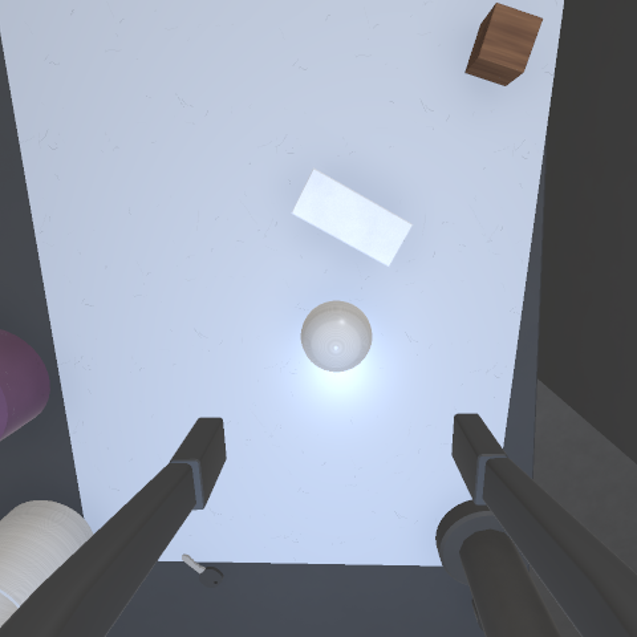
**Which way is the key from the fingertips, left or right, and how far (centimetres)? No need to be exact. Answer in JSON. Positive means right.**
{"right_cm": -14}

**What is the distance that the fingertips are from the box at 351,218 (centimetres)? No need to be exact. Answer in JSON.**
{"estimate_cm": 16}

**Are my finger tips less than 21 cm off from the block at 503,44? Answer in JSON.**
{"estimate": false}

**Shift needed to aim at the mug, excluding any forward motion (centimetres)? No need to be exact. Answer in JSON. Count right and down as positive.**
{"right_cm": -27, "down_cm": 19}

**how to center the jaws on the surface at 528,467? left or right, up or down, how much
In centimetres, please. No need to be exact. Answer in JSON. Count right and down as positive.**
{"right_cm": 18, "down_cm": 15}

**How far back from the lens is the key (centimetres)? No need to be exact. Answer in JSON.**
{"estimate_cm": 41}

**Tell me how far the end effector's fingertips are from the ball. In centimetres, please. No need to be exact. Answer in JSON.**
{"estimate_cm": 14}

